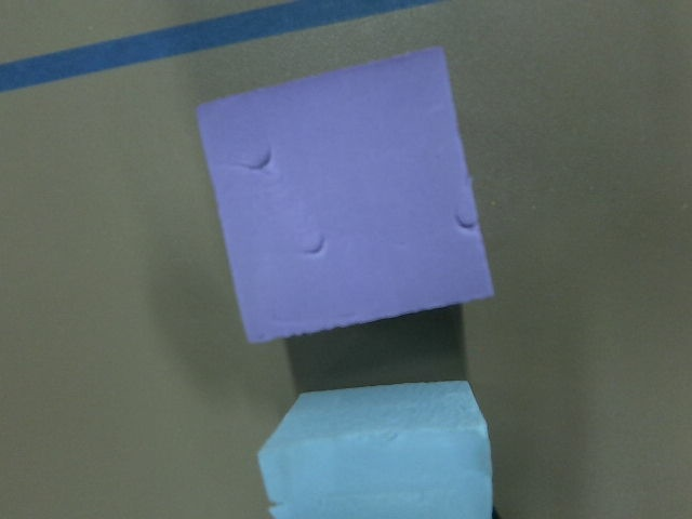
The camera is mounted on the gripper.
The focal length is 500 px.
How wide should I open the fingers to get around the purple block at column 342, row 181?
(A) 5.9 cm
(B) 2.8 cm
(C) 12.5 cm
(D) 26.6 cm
(A)
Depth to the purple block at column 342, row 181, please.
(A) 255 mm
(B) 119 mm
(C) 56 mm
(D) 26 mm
(B)
